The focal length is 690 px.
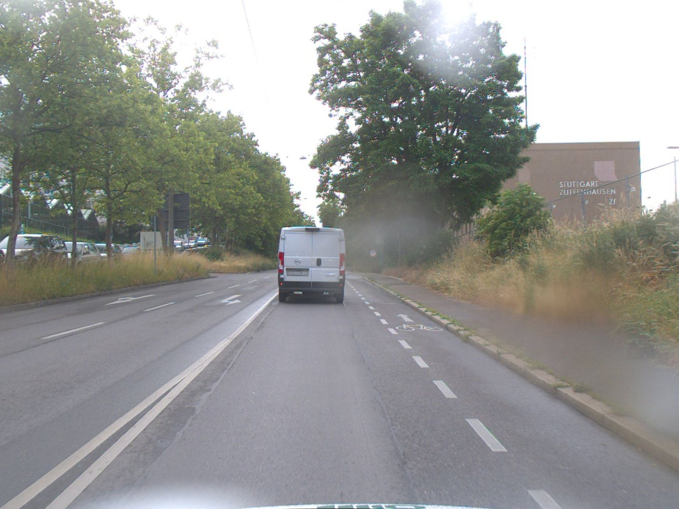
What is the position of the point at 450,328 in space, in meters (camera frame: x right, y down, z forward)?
(2.23, 1.43, 13.77)

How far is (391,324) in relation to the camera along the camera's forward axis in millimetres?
14950

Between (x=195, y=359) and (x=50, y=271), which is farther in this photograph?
(x=50, y=271)

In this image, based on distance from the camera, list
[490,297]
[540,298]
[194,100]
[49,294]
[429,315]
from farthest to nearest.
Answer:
[194,100] → [49,294] → [490,297] → [429,315] → [540,298]

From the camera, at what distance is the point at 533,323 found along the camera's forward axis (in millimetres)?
13538

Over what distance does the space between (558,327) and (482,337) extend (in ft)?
6.02

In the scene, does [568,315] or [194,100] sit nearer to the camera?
[568,315]

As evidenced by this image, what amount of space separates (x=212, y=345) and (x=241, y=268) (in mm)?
45924

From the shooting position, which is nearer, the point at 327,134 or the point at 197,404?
the point at 197,404

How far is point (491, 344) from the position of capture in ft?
35.8

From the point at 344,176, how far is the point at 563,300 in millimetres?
28025

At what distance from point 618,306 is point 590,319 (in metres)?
1.14

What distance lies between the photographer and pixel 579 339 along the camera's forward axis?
1116cm

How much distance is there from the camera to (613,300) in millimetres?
11528

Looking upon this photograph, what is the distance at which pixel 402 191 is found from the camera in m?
37.3

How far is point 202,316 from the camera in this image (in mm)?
16069

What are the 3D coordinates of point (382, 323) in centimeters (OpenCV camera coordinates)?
(93, 142, 1476)

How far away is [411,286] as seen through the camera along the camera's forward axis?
28.3 meters

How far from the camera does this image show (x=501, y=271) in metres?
21.1

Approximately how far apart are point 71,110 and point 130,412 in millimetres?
16316

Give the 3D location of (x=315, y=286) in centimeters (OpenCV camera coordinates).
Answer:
(-72, 88, 1996)

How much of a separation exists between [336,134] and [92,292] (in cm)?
2023

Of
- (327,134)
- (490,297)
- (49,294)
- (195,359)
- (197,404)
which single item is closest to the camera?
(197,404)
